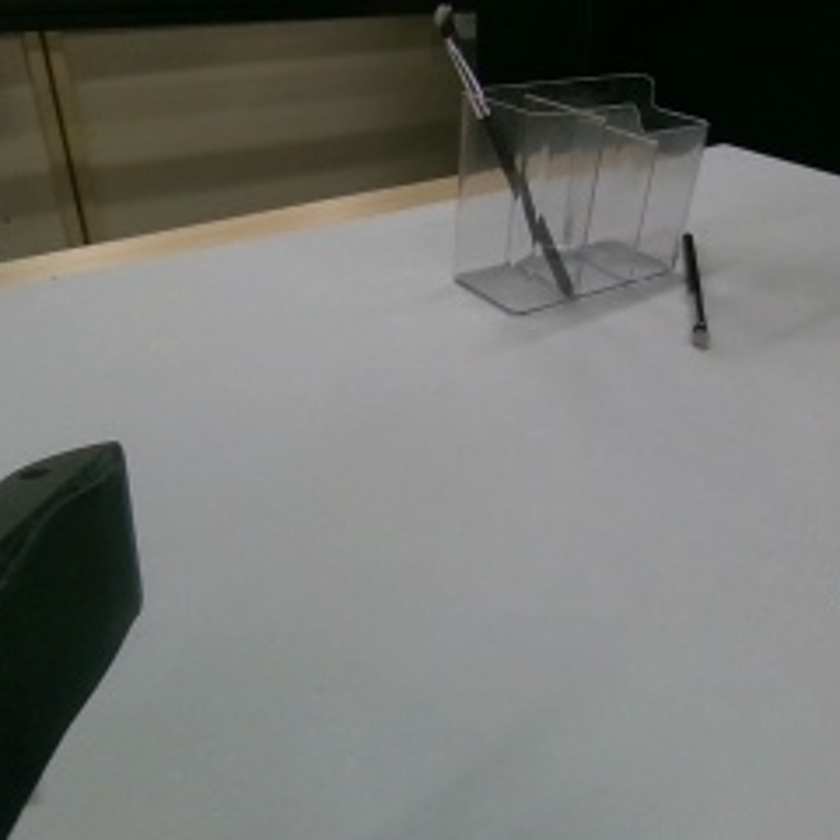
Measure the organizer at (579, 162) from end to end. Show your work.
Actual span ≈ 12.1 cm
Edges: (581, 78), (581, 295)
Span in pixels = 295 - 78 = 217 px
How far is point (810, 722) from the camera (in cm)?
19.9
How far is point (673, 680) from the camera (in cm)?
20.9
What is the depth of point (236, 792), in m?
0.178
